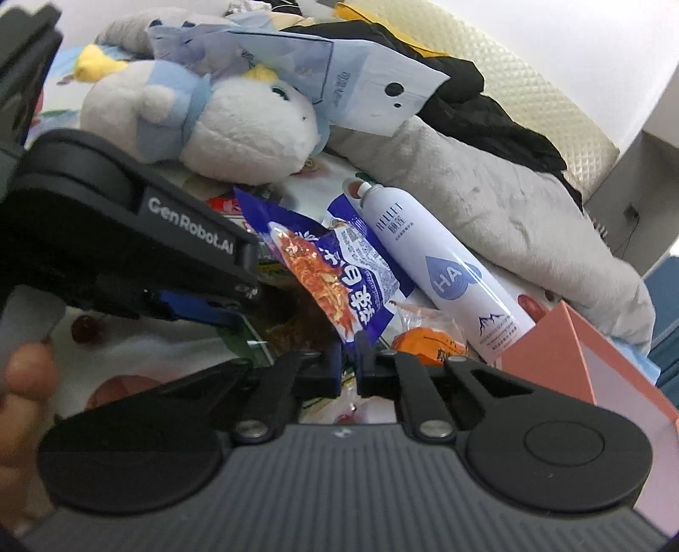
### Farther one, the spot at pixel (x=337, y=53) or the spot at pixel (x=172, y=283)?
spot at pixel (x=337, y=53)

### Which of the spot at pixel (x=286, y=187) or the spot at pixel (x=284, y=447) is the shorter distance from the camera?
spot at pixel (x=284, y=447)

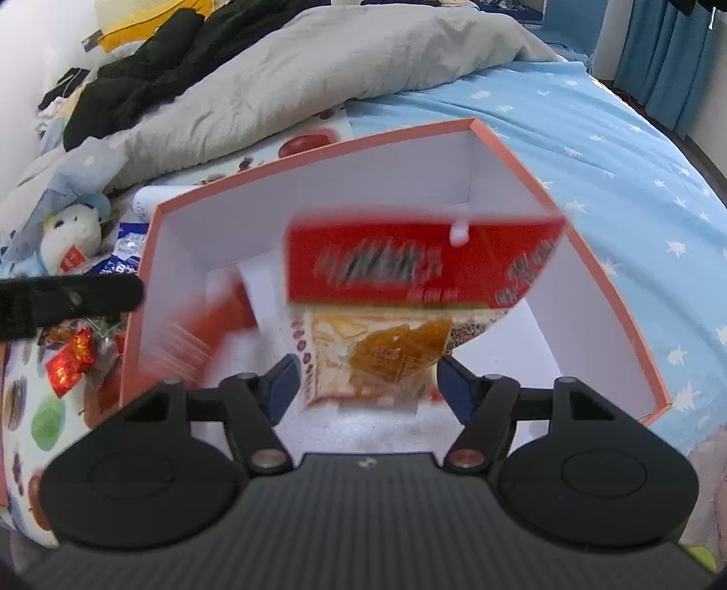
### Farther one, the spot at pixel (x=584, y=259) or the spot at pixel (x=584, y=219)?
spot at pixel (x=584, y=219)

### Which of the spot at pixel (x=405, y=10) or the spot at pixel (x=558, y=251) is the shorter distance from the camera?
spot at pixel (x=558, y=251)

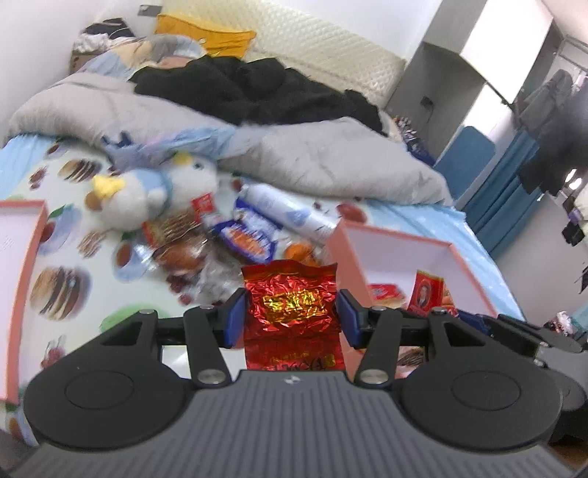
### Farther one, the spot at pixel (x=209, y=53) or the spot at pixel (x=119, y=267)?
spot at pixel (x=209, y=53)

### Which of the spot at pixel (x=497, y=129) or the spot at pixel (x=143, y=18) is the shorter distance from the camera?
spot at pixel (x=143, y=18)

